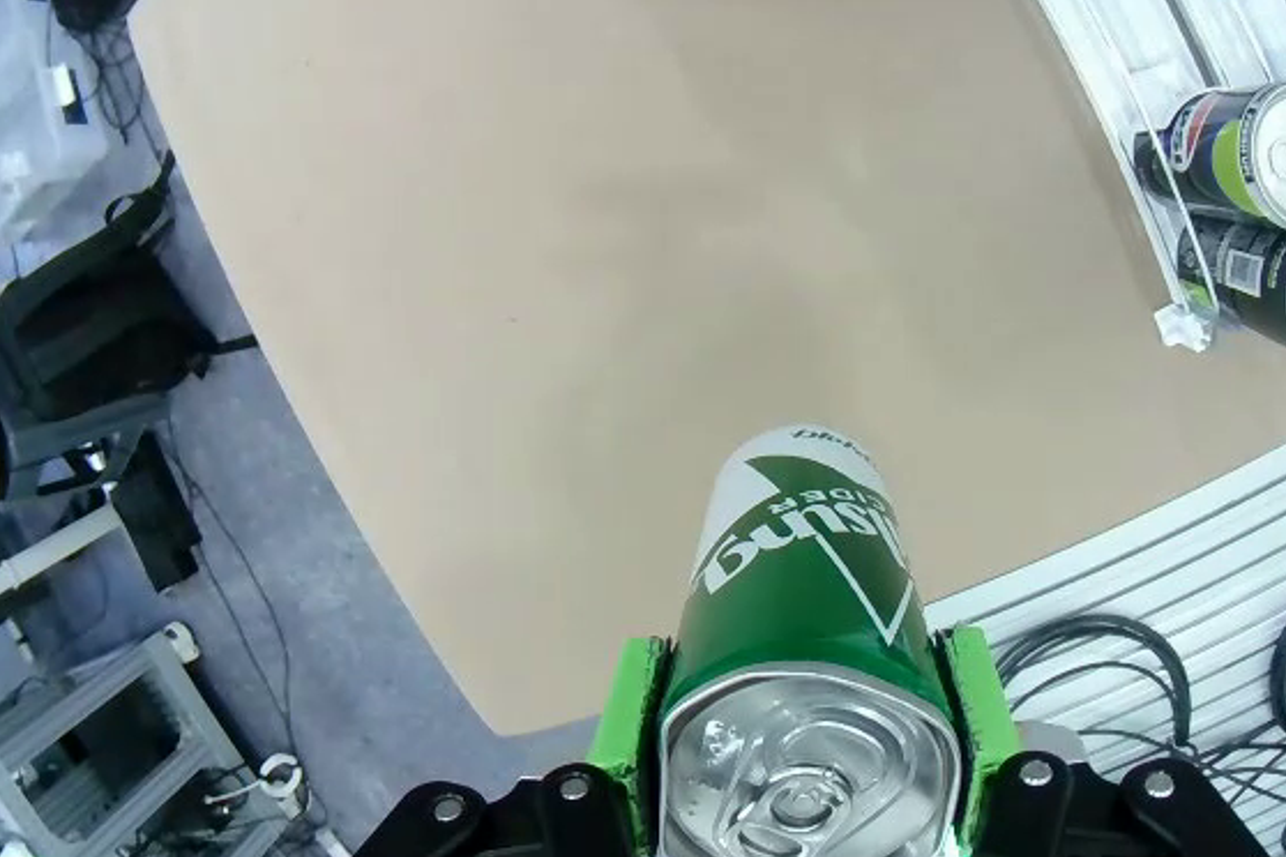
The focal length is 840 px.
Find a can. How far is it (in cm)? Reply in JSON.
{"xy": [807, 749], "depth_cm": 11.0}
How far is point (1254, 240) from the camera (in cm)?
28.0
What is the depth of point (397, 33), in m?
0.426
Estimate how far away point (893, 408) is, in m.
0.436
